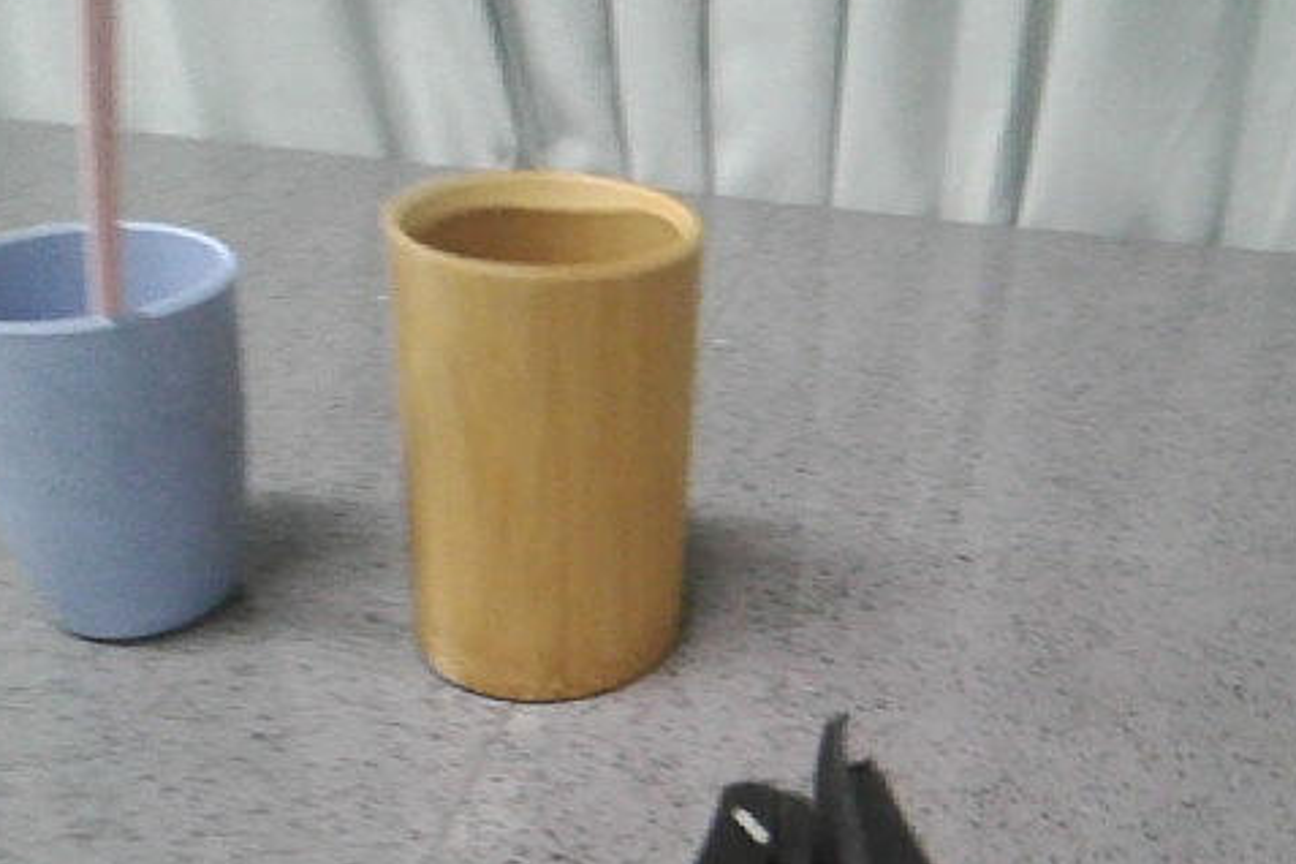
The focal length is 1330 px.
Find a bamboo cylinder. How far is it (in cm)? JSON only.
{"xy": [550, 436], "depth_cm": 33.7}
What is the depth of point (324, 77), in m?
0.777
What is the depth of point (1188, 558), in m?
0.467
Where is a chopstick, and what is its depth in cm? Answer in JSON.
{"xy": [99, 115], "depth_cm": 28.9}
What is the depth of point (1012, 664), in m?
0.408
